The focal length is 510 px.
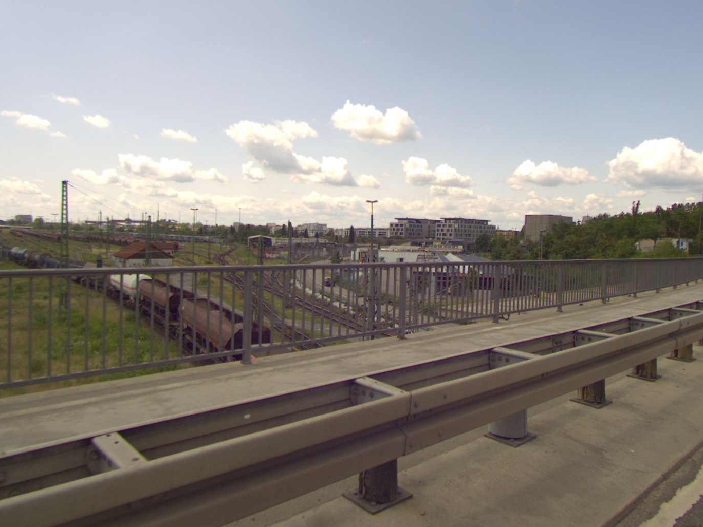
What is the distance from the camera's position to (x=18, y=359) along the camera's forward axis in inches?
1495

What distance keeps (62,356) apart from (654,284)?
3723 cm

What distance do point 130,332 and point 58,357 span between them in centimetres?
704

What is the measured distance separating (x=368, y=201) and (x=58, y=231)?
32.3 metres

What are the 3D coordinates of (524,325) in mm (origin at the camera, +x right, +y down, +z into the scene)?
(2766, 944, 8200)

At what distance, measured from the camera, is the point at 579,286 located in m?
10.6

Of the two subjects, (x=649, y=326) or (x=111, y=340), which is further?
(x=111, y=340)

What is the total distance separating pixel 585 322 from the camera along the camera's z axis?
884 centimetres

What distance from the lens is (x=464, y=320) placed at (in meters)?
7.73

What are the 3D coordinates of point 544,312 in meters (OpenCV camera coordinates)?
(3.74, 0.90, 9.91)

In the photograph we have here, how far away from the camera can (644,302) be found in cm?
1221

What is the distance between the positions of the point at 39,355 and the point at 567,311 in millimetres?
41149

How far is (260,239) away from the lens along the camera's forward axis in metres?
45.9

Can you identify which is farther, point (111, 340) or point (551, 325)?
point (111, 340)

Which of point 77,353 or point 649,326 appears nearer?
point 649,326

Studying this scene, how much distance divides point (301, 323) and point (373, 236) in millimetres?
18759

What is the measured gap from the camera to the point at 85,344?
41568mm

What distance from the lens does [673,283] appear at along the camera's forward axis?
1621 centimetres

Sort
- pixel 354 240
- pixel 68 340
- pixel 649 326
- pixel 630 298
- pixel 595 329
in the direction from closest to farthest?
pixel 649 326 < pixel 595 329 < pixel 630 298 < pixel 68 340 < pixel 354 240

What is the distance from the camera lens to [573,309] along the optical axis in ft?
33.9

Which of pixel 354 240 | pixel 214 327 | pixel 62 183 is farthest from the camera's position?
pixel 354 240

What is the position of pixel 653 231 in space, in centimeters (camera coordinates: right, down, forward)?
(4524, -456, 7628)

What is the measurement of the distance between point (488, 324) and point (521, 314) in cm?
161
